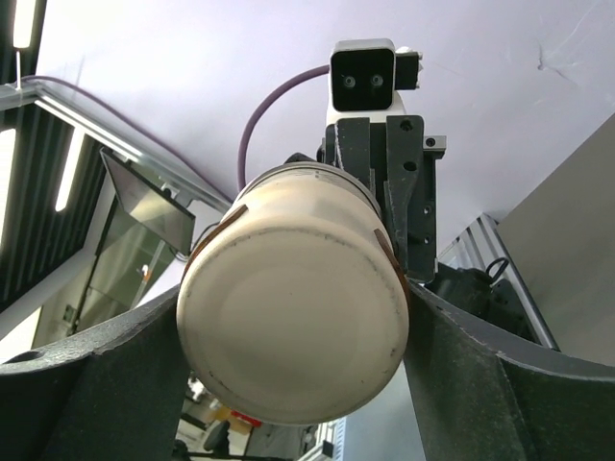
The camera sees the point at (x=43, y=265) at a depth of 391.0 cm.
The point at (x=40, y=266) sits 388.0 cm from the camera.
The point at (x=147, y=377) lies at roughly 9.6 cm from the camera.
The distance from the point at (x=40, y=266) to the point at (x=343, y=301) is 470.8 cm.
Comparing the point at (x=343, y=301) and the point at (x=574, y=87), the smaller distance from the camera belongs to the point at (x=343, y=301).
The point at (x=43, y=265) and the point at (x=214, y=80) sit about 416.1 cm from each other.
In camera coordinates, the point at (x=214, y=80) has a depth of 71.7 cm.
